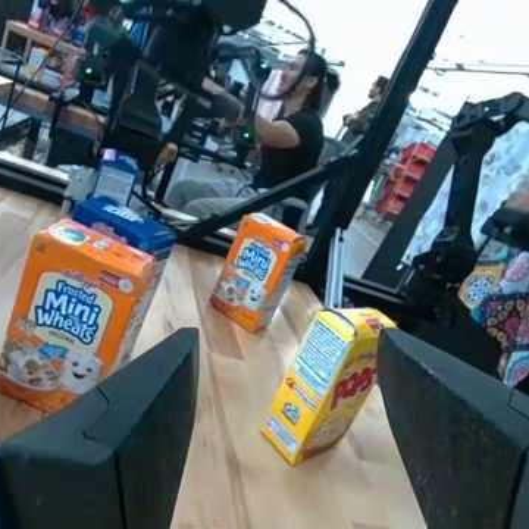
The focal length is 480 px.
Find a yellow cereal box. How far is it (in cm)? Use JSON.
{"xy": [328, 382], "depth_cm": 35.8}
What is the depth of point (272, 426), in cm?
40.0
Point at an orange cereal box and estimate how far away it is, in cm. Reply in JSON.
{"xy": [266, 252], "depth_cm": 55.7}
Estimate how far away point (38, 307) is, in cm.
30.8
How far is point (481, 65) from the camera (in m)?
3.694
